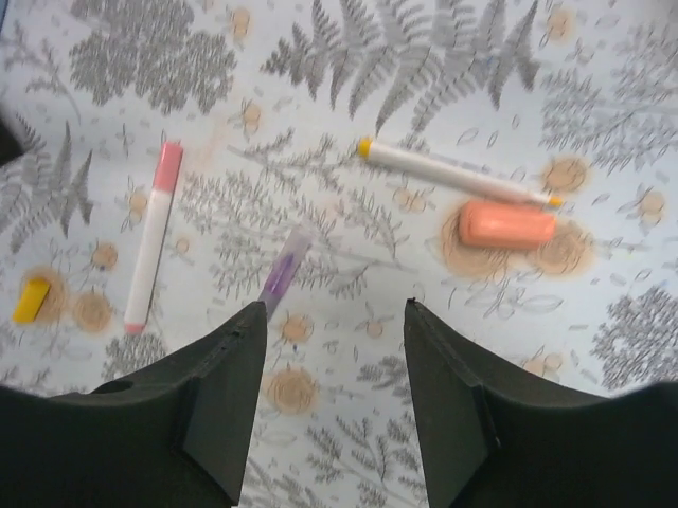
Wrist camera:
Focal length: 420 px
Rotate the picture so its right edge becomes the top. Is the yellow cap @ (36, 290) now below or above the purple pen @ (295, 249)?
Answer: Below.
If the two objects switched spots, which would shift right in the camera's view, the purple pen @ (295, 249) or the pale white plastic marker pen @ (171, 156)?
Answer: The pale white plastic marker pen.
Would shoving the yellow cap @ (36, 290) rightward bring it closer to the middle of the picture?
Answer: Yes.
